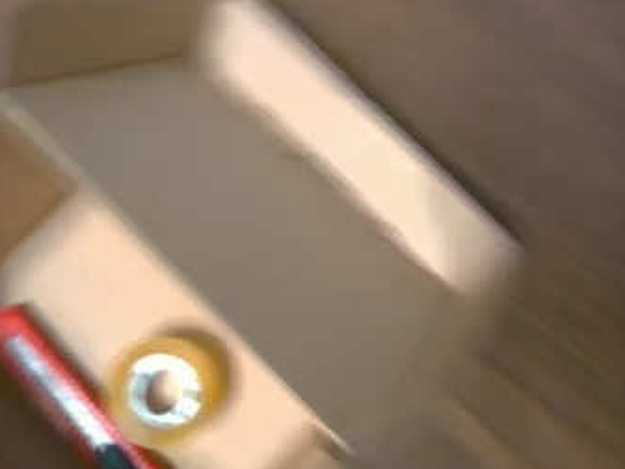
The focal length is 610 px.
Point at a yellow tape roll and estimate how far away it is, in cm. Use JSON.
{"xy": [172, 375], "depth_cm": 30.2}
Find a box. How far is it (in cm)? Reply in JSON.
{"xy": [179, 187], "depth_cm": 24.1}
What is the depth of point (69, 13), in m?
0.325
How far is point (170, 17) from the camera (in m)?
0.325
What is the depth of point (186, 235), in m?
0.227
